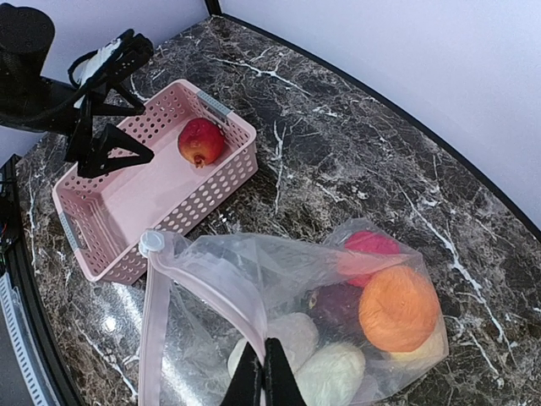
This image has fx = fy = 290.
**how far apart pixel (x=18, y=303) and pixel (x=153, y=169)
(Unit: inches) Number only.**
15

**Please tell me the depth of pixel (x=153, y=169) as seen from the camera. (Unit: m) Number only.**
0.47

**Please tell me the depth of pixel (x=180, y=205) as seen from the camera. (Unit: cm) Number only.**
34

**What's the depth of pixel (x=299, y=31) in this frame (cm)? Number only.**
55

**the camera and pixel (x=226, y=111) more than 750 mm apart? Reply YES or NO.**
NO.

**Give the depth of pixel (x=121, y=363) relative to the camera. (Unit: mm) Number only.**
339

